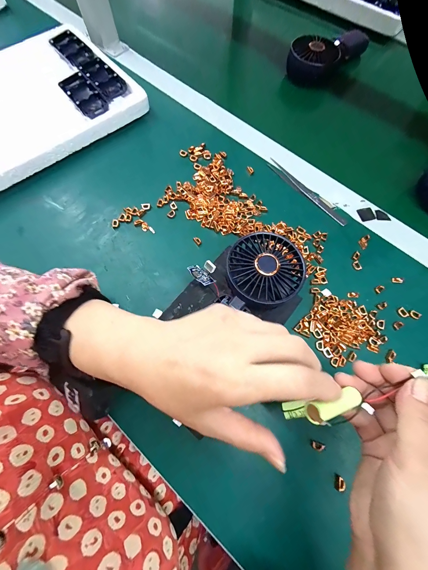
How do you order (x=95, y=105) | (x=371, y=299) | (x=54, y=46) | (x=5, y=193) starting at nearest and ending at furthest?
(x=371, y=299) < (x=5, y=193) < (x=95, y=105) < (x=54, y=46)

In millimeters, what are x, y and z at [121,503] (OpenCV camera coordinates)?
(-77, 182, 208)

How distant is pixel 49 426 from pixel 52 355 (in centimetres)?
6.7

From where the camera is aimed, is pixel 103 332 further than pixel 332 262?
No

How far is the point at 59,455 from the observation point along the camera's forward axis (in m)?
0.199

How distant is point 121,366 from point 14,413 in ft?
0.330

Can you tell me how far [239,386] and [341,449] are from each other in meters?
0.201

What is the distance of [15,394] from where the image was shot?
0.209 metres

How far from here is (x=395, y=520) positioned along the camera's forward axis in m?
0.144

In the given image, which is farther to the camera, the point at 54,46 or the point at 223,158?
the point at 54,46

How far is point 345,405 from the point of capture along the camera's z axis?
17.9 centimetres

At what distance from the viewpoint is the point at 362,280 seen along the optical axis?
32.9cm

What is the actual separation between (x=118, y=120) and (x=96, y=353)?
38.8cm

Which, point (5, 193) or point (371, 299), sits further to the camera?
point (5, 193)

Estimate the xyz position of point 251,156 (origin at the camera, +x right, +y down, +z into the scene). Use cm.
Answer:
(5.9, -20.0, 39.0)

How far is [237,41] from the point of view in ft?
2.525

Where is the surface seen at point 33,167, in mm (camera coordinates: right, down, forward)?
(-263, -172, 364)

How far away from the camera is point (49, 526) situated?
0.564ft

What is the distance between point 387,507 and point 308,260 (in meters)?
0.248

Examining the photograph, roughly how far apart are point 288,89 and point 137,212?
0.425m

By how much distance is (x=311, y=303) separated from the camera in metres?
0.314

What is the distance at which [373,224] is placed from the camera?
0.358m

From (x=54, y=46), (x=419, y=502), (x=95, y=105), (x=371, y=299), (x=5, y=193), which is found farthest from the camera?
(x=54, y=46)
